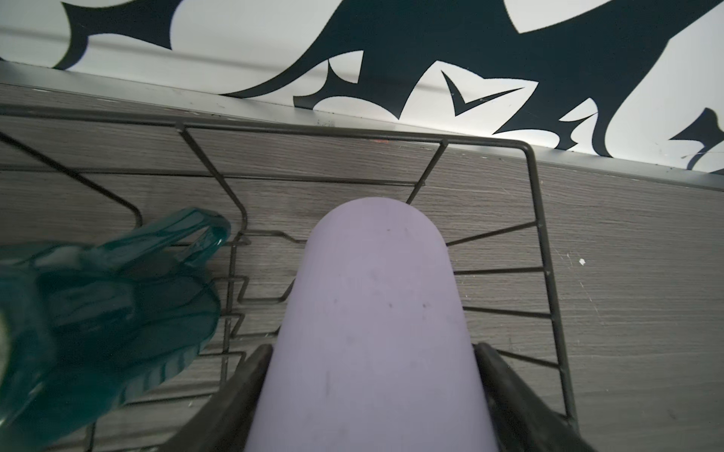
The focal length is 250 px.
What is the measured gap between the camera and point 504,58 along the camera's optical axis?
0.739 ft

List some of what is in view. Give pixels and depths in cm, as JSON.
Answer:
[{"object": "lilac tumbler", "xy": [372, 298], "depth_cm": 7.9}]

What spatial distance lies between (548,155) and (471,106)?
140 mm

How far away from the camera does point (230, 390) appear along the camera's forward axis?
0.069 m

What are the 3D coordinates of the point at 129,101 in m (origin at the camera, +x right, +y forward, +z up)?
(-0.222, 0.232, 0.101)

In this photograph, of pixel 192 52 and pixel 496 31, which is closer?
pixel 496 31

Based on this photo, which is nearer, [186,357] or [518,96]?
[186,357]

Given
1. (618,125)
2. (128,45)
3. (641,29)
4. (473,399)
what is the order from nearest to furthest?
1. (473,399)
2. (641,29)
3. (128,45)
4. (618,125)

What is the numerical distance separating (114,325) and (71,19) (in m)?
0.244

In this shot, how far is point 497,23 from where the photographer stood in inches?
7.68

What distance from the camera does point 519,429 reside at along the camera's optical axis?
2.56 inches

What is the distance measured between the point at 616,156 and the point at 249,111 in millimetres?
501

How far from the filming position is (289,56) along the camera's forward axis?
22.7cm

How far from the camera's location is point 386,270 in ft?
0.289

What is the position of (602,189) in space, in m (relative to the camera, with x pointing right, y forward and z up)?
(0.303, 0.327, 0.034)

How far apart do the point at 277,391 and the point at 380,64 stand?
24.5 centimetres

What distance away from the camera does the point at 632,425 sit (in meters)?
0.267

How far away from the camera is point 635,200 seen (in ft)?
1.099
